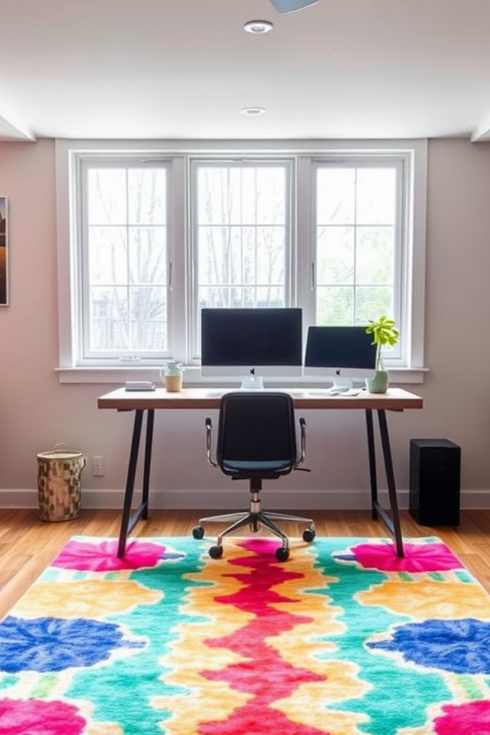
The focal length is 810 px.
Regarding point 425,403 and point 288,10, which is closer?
point 288,10

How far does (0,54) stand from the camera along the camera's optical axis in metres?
3.63

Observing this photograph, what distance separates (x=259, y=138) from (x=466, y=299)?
1650 mm

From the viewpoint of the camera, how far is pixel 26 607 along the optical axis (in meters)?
3.29

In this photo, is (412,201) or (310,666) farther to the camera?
(412,201)

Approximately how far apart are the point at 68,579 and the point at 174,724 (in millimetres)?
1524

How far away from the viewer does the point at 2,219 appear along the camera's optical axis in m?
5.17

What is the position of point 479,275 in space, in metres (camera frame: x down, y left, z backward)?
(-0.58, -1.48, -5.16)

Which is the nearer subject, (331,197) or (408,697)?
(408,697)

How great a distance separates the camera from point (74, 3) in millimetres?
3078

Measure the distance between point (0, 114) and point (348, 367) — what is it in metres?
2.32

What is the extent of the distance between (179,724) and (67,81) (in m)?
3.03

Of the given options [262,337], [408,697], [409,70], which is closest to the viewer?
[408,697]

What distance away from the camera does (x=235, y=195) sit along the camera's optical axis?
5296mm

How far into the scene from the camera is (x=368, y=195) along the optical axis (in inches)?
208

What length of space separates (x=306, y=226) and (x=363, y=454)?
150 centimetres

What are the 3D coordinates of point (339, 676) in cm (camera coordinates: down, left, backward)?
(102, -31, -261)

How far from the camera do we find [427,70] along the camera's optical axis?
3.84 m

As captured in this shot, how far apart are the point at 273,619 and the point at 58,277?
9.35 feet

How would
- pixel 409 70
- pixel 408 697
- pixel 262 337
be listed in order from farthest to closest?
pixel 262 337 > pixel 409 70 > pixel 408 697

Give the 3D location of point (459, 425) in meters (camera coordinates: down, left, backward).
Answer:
(0.37, -1.37, -5.18)

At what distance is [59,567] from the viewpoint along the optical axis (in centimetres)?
386

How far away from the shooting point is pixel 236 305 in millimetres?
5308
